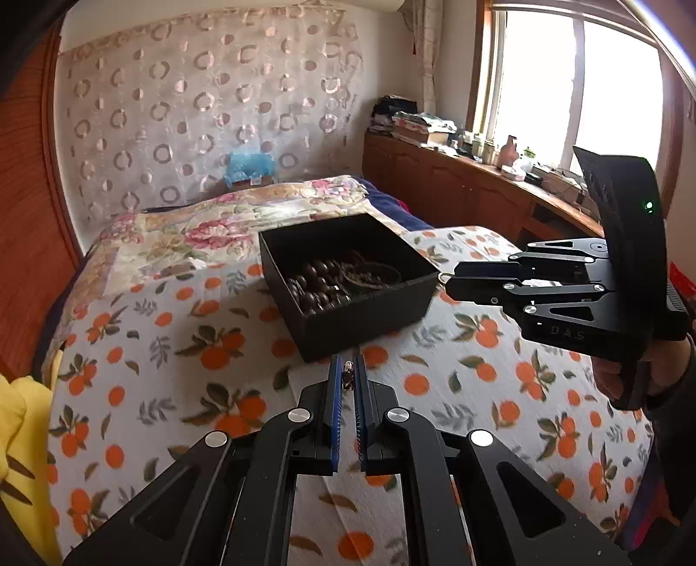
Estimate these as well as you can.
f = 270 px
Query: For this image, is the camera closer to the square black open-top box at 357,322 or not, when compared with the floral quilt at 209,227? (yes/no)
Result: Yes.
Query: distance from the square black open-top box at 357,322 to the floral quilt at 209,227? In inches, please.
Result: Around 39.8 in.
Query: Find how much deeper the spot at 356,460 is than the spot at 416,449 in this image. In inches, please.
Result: Around 3.7 in.
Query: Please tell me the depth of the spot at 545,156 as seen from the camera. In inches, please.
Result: Around 47.7 in.
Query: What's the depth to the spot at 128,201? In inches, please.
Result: Around 53.9 in.
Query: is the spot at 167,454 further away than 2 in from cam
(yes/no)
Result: Yes.
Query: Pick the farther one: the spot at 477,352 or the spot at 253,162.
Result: The spot at 253,162.
